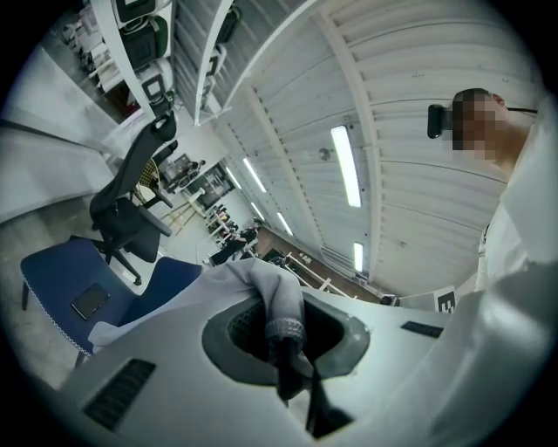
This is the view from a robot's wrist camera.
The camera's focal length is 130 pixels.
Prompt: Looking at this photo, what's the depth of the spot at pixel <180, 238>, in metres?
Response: Roughly 2.260 metres.

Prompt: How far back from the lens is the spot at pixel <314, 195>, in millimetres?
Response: It's roughly 3157 millimetres from the lens.

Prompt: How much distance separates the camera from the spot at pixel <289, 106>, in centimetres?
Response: The depth is 182.5 centimetres.

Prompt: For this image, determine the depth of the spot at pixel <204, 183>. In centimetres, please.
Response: 455.8 centimetres or so.

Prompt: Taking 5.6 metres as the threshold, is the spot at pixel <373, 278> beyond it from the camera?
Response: Nope.

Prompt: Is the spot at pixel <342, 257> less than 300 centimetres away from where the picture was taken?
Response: Nope.

